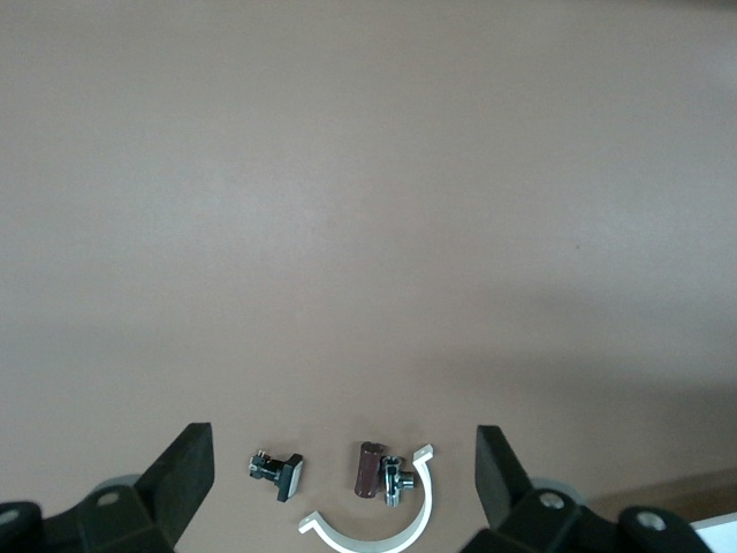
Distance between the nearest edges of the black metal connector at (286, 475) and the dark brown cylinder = 0.071 m
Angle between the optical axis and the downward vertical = 5°
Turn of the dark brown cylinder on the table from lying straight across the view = 82°
